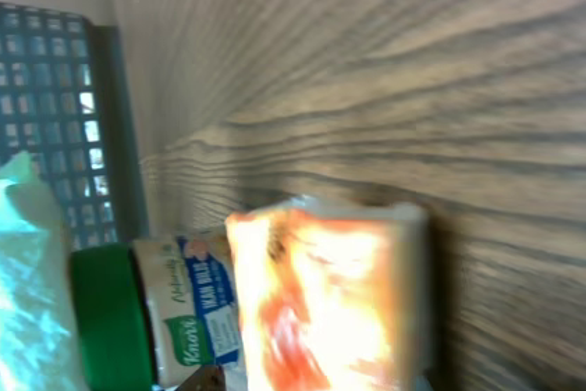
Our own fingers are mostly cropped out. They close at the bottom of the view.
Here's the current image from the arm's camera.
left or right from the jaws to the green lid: left
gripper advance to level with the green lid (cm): 6.1
